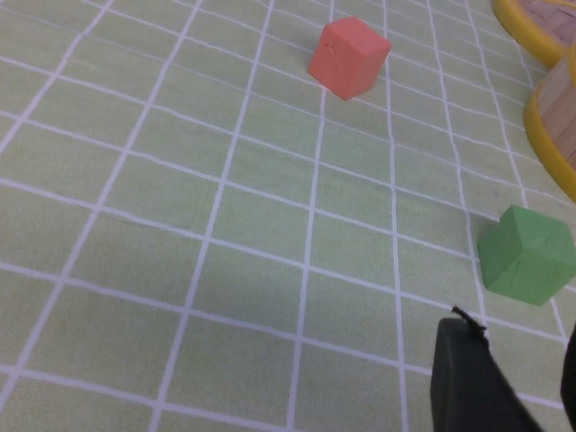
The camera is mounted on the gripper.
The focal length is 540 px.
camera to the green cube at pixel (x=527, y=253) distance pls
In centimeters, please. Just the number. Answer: 26.5
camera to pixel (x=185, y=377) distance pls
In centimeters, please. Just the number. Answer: 20.3
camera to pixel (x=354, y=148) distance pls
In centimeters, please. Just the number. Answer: 33.2
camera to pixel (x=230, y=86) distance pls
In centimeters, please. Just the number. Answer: 33.1
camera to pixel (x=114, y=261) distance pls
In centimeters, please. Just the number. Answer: 22.6
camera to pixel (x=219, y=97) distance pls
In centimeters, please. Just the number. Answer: 32.1
